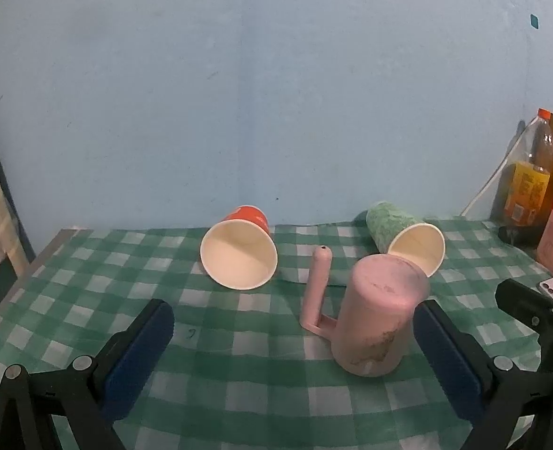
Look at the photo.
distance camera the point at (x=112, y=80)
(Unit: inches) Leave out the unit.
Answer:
13.6
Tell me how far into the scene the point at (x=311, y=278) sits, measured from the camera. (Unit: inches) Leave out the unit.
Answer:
10.3
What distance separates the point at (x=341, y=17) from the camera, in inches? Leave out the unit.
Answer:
13.0
